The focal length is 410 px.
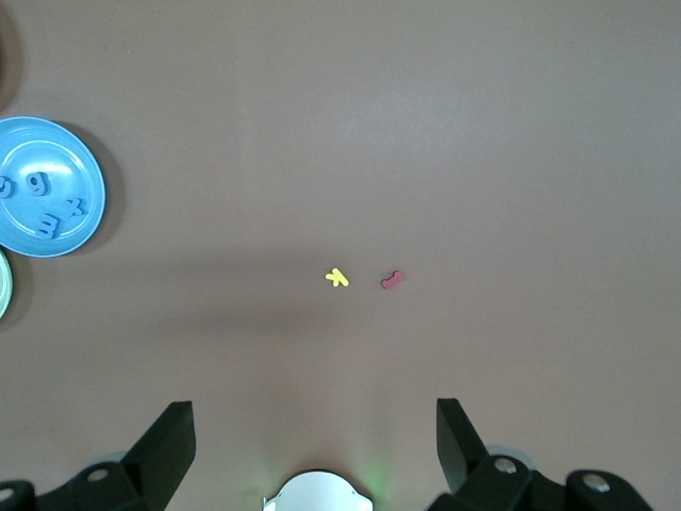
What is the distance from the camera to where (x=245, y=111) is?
58.9cm

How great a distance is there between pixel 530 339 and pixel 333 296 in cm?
32.6

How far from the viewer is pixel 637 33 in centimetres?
57.3

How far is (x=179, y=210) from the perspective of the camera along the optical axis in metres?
0.61

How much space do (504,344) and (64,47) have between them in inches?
31.00

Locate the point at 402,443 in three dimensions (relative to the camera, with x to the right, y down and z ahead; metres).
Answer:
(0.102, 0.316, 0.696)

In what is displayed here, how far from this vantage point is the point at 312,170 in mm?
606

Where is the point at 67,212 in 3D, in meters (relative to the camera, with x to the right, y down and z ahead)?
(-0.410, -0.067, 0.608)

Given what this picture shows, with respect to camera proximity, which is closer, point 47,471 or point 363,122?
point 363,122

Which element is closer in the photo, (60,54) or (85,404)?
(60,54)

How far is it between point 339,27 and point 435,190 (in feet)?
0.87

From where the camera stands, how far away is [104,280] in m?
0.64

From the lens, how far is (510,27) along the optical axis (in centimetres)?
57.0

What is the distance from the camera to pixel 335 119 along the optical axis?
1.944ft

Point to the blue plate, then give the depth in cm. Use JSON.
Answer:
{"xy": [76, 160], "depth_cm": 59.4}

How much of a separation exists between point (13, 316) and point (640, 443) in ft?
3.47

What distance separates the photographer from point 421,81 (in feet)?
1.92
